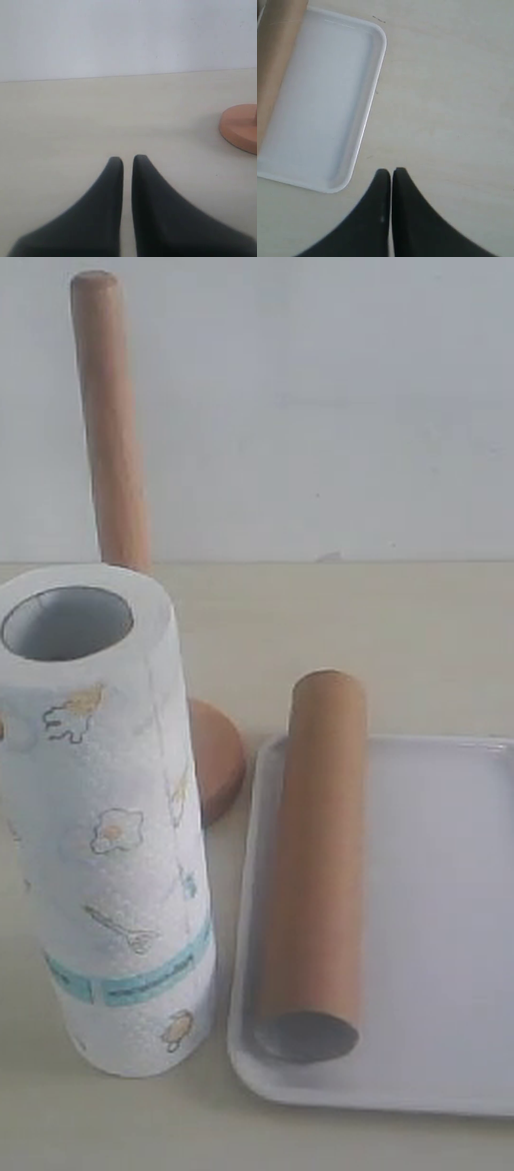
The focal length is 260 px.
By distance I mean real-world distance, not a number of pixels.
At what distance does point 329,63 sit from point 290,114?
0.316 ft

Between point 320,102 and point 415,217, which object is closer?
point 415,217

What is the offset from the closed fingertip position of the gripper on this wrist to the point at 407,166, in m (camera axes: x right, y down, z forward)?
(0.031, 0.030, 0.277)

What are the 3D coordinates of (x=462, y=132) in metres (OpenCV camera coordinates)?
(0.119, 0.005, 0.403)

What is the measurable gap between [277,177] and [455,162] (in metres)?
0.261

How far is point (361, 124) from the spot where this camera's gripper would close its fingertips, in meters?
0.282

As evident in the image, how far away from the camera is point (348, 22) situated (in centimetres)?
40.7

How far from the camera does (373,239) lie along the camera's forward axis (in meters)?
0.067

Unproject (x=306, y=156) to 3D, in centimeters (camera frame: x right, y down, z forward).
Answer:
(-11.6, 4.1, 39.7)

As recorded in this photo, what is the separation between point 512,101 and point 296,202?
0.358 metres

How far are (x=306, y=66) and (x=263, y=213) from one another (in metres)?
0.224

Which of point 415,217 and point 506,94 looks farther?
point 506,94

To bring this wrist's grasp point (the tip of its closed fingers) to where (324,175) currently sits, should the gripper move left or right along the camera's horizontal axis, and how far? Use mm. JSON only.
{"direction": "left", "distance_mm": 92}

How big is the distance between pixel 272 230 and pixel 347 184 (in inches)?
4.76

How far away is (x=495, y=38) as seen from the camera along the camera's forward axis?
0.414m

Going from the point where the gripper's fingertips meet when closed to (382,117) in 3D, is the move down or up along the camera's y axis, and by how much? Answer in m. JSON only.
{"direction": "up", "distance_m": 0.044}

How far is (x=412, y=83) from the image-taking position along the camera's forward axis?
0.407 meters

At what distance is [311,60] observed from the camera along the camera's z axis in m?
0.406

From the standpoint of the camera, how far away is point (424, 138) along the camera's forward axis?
40.2 cm

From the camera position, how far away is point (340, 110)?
0.402m

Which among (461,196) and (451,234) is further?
(461,196)

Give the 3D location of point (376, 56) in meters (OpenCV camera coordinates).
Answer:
(-0.015, -0.111, 0.407)

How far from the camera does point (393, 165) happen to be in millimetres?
399

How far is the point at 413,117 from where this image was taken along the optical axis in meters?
0.404

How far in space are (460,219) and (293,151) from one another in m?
0.266
